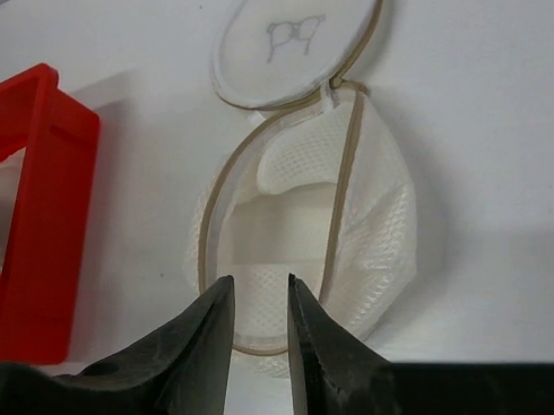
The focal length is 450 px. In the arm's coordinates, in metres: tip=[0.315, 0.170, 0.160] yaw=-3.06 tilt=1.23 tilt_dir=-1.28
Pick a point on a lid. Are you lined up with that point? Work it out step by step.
Lid: pixel (302, 22)
Going straight down, the gripper lands at: (394, 327)
Error right in the image ~ -0.058 m
Error up in the image ~ 0.253 m
Image right, in the arm's axes = (cos(yaw), sin(yaw)) = (cos(-3.06), sin(-3.06)) = (-0.997, -0.082)
Image up, in the arm's axes = (-sin(yaw), cos(yaw)) = (0.082, -0.997)
Move = error right * image right + error up * image up = -0.058 * (-0.997, -0.082) + 0.253 * (0.082, -0.997) = (0.079, -0.247) m
Target = tip + move = (0.315, 0.170) + (0.079, -0.247) = (0.394, -0.077) m
Distance to move = sqrt(0.079**2 + (-0.247)**2) = 0.259 m
Lined up (within 0.02 m)? 0.259 >= 0.02, so no
